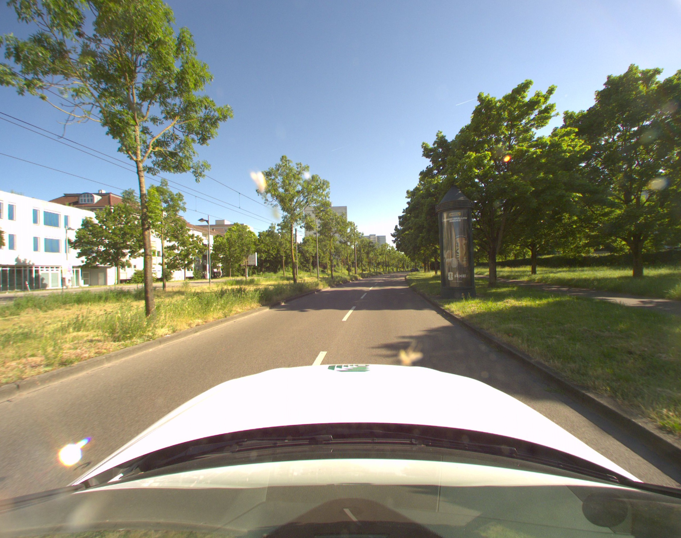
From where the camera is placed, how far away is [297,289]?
14732mm

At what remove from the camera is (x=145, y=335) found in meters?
5.26

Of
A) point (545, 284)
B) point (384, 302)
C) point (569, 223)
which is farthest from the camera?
point (569, 223)

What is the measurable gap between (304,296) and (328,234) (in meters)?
14.2

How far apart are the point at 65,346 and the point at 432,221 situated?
50.7 feet

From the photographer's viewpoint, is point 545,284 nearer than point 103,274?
Yes

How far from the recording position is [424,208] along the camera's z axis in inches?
545

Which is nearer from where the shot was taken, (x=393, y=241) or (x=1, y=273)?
(x=1, y=273)

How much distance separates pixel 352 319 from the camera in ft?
25.4

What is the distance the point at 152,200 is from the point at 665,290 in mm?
16766

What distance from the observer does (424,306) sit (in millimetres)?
10398

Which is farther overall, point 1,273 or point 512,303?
point 1,273

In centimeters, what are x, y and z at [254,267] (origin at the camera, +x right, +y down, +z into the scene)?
(-2126, -9, 5946)

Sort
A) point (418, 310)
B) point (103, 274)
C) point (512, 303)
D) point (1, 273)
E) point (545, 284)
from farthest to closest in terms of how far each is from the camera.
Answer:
point (103, 274) → point (1, 273) → point (545, 284) → point (418, 310) → point (512, 303)

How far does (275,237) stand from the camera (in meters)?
36.5

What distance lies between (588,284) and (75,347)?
19556mm

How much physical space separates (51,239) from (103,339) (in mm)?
43214

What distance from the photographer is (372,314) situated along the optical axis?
28.8ft

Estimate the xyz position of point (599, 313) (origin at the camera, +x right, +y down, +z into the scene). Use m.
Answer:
(5.99, 1.06, 6.00)

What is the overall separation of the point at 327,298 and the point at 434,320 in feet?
22.8

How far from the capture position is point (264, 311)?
31.1 ft

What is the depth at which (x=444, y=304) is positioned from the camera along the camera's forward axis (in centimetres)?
961

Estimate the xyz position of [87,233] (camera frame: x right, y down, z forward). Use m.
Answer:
(-28.67, -3.75, 28.28)
